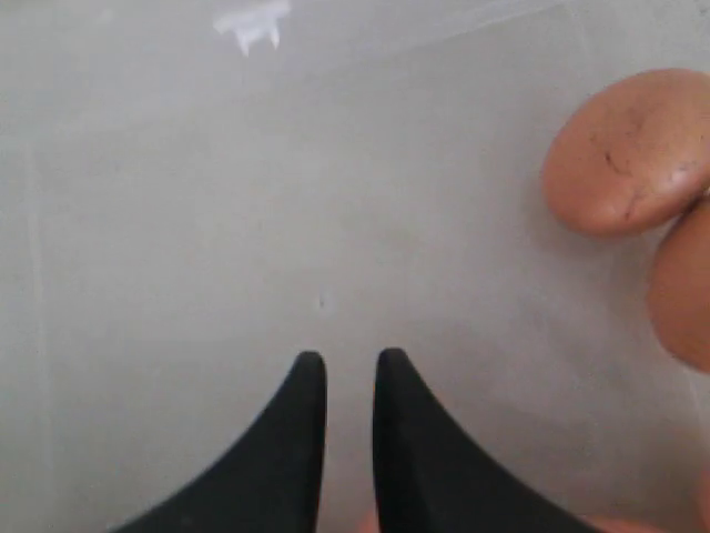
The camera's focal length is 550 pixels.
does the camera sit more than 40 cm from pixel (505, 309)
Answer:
No.
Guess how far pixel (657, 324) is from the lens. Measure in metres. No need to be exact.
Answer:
About 0.16 m.
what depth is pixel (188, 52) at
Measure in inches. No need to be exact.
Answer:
About 9 in.
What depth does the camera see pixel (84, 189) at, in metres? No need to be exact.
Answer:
About 0.23 m.
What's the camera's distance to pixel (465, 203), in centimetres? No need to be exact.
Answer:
About 20 cm.
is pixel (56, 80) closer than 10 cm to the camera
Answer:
No.
